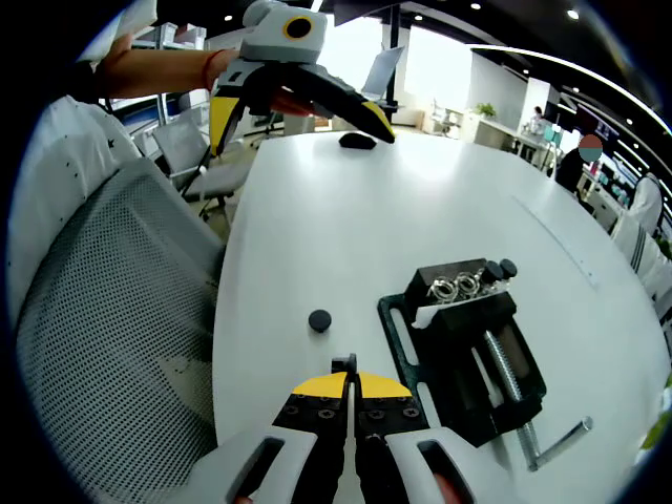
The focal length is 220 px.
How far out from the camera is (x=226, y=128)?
113 millimetres

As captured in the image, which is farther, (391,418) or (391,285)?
(391,285)

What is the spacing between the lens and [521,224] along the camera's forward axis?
1.055ft

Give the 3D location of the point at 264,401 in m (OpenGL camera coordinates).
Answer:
(-0.063, -0.102, -0.140)

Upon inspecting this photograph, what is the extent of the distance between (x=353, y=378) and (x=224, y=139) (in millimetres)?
175

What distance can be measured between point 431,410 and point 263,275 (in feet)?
0.663

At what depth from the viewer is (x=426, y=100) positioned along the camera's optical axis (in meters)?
3.426

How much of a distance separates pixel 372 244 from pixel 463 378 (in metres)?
0.176

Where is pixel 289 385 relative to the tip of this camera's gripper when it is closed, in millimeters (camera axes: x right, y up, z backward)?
(-48, -29, -26)

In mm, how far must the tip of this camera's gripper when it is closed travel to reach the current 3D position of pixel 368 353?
49

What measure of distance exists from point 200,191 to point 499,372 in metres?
1.455

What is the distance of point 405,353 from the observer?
0.170 metres

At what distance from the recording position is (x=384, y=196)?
0.338 meters

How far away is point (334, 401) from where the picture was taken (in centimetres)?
7.6

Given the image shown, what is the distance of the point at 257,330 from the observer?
0.596 ft

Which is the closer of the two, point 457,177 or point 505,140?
point 457,177

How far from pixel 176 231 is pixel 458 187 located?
0.473 metres

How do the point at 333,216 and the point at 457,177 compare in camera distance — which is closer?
the point at 333,216

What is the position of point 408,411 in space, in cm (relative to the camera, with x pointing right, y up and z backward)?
(2.3, -5.2, -6.7)

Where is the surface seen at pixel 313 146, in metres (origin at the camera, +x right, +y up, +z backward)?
(-0.088, 0.320, -0.518)

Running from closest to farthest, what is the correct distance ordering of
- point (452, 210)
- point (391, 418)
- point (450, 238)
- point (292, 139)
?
point (391, 418)
point (450, 238)
point (452, 210)
point (292, 139)

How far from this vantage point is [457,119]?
124.88 inches

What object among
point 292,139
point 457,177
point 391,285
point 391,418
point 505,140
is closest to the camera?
point 391,418

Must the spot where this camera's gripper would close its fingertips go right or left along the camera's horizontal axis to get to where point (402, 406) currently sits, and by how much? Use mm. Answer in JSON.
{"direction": "right", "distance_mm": 17}

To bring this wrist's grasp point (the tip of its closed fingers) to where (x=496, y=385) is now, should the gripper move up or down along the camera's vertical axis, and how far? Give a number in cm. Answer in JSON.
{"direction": "down", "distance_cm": 2.6}

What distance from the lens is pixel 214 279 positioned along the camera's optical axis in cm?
22.9

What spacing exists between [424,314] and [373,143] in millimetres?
500
